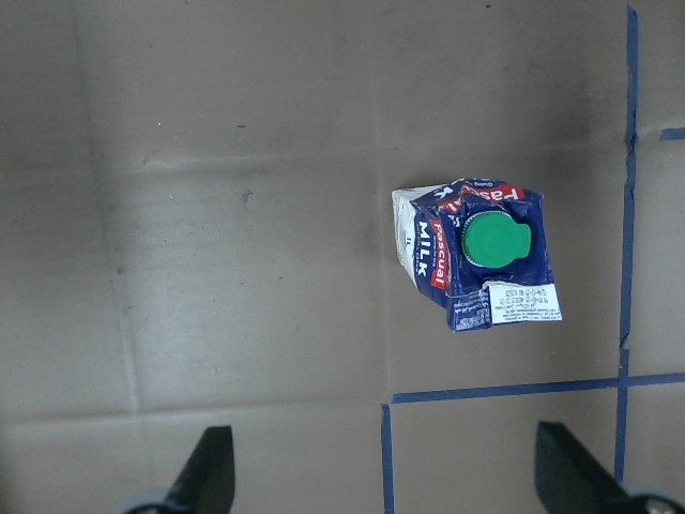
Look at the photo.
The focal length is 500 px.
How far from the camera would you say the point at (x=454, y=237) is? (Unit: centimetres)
27.9 cm
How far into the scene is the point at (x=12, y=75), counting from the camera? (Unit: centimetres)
43.1 cm
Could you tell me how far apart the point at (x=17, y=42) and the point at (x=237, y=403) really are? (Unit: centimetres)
37.9 cm
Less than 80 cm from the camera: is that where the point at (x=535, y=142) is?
Yes
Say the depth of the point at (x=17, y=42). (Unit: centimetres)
42.6 cm
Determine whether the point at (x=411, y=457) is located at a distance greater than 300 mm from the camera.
Yes
